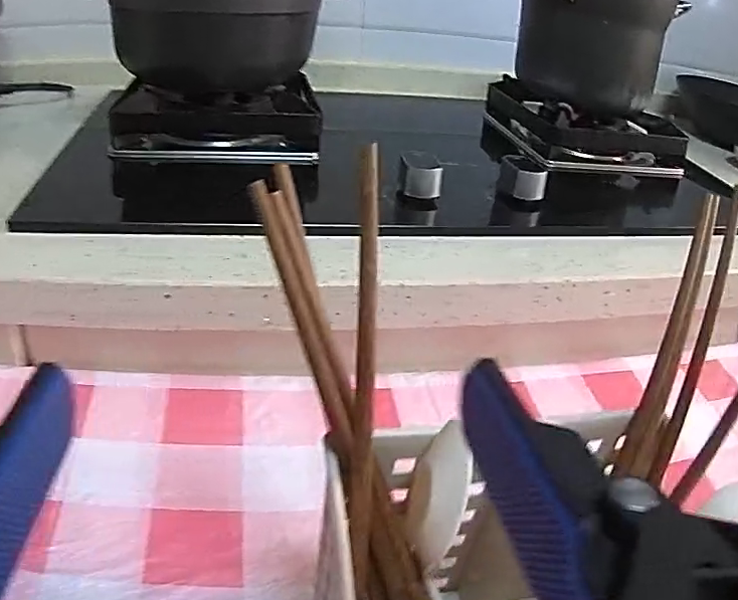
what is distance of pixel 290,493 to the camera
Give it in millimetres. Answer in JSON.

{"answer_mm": 378}

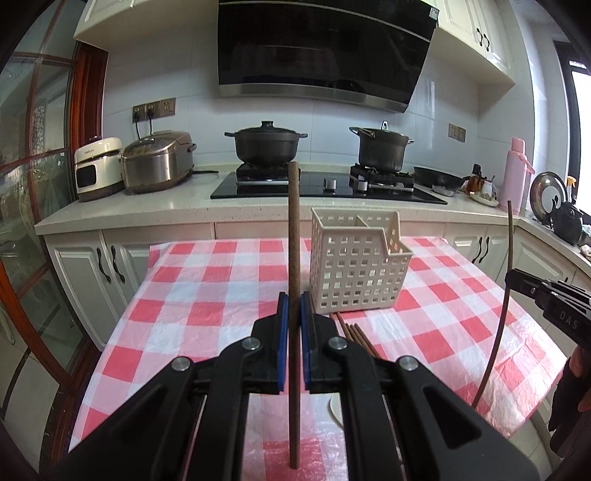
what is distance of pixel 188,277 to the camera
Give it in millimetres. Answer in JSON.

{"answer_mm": 417}

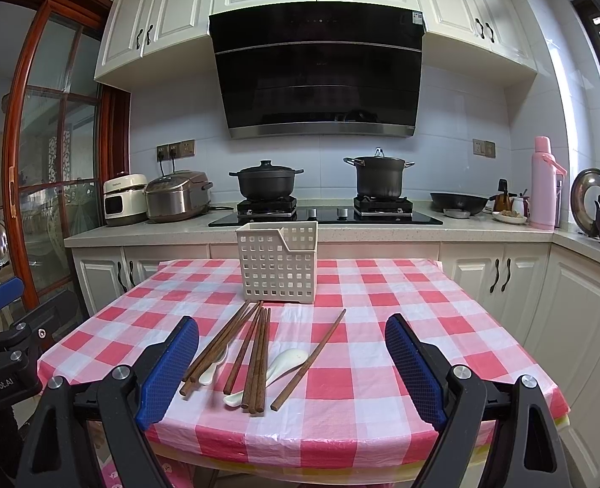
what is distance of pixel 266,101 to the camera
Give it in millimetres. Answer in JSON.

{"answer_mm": 1045}

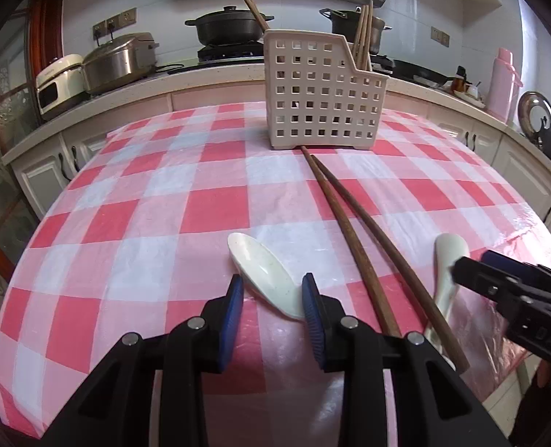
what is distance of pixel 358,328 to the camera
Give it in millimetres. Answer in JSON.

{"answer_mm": 71}

